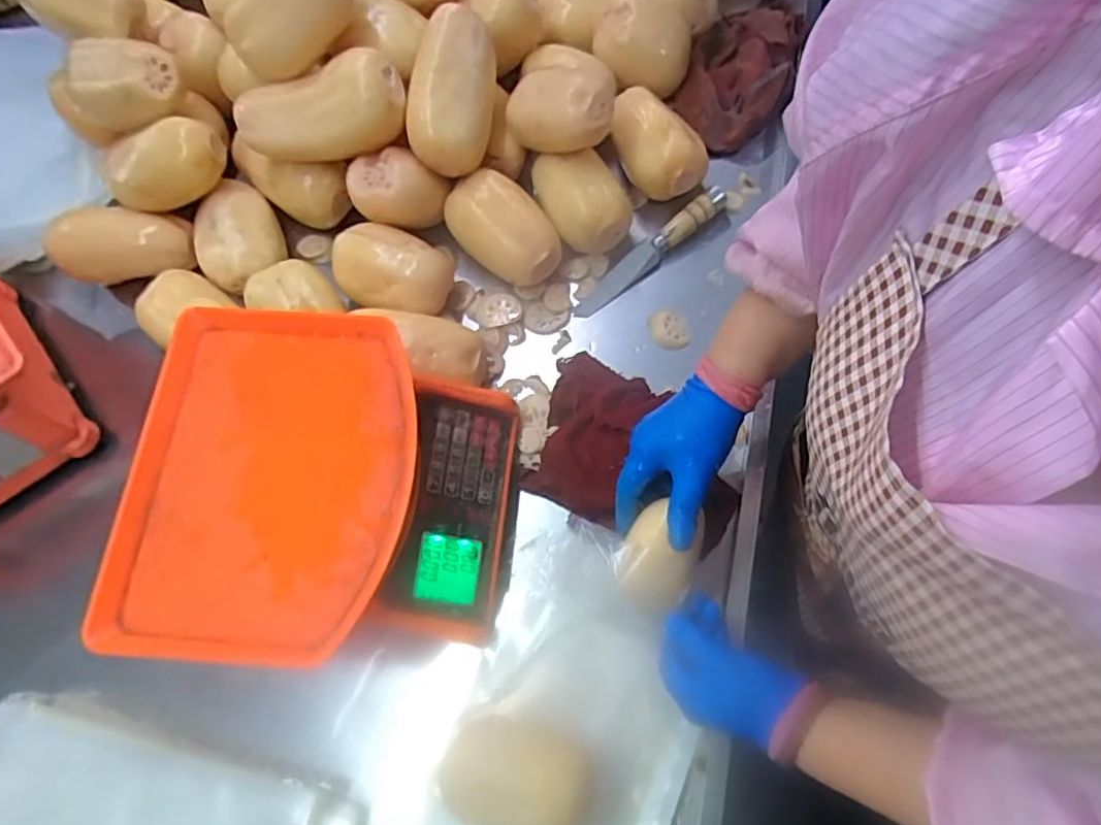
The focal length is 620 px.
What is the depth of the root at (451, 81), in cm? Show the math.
Endpoints: (462, 3), (441, 177)
Real size ~ 17.5 cm
Size in the image = sqrt((462 - 441)**2 + (177 - 3)**2) = 175 px
Depth = focal length * real size / size in the image = 620 * 17.5 / 175 = 62.0 cm
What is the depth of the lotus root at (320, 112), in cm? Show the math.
Endpoints: (246, 145), (402, 80)
Real size ~ 16.4 cm
Size in the image = sqrt((402 - 246)**2 + (145 - 80)**2) = 169 px
Depth = focal length * real size / size in the image = 620 * 16.4 / 169 = 60.2 cm
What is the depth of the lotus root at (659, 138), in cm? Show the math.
Endpoints: (618, 95), (688, 194)
Real size ~ 13.1 cm
Size in the image = sqrt((688 - 618)**2 + (194 - 95)**2) = 121 px
Depth = focal length * real size / size in the image = 620 * 13.1 / 121 = 67.1 cm
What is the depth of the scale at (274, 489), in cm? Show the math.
Endpoints: (117, 508), (516, 508)
Real size ~ 35.6 cm
Size in the image = 516 - 117 = 399 px
Depth = focal length * real size / size in the image = 620 * 35.6 / 399 = 55.3 cm
